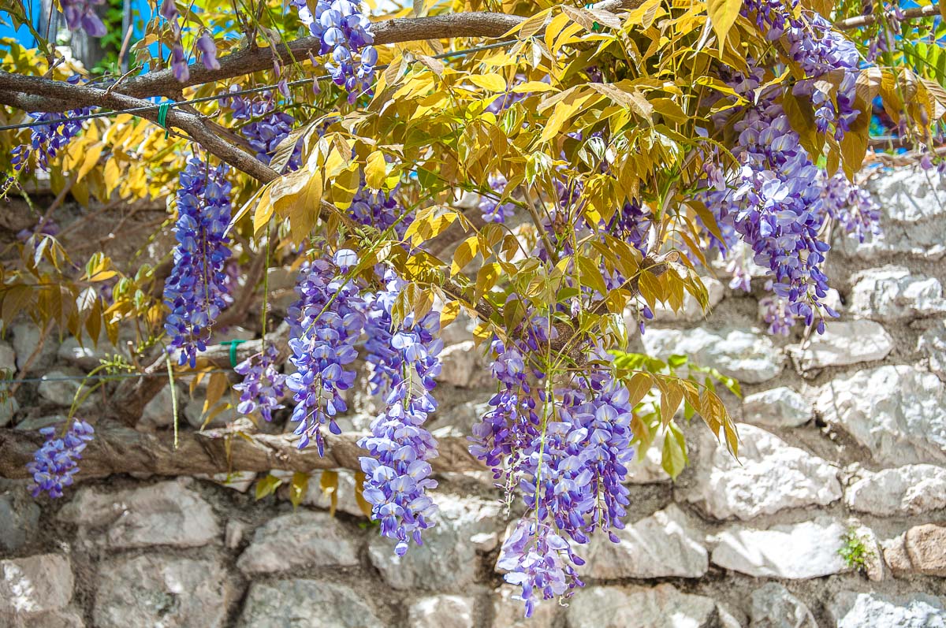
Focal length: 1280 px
farther of the purple wisteria flower cluster @ 401,416 and the green leaf @ 673,451:
The green leaf
larger physical object the white stone @ 758,477 or the purple wisteria flower cluster @ 401,416:
The purple wisteria flower cluster
the green leaf @ 673,451 size along longest axis:
7 centimetres
